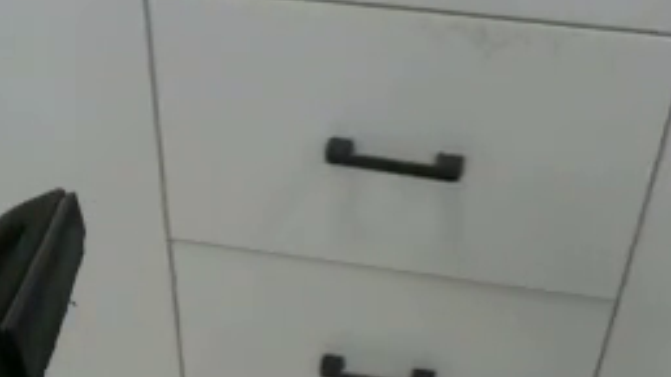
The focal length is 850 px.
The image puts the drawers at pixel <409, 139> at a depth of sixty-five centimetres.
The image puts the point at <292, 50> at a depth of sixty-three centimetres.
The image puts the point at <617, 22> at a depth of fifty-eight centimetres.
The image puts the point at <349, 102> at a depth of sixty-four centimetres.
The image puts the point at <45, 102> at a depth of sixty-nine centimetres.
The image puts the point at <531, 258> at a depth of sixty-eight centimetres.
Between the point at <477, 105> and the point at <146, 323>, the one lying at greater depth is the point at <146, 323>.
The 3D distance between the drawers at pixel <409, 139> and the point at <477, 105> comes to six centimetres.
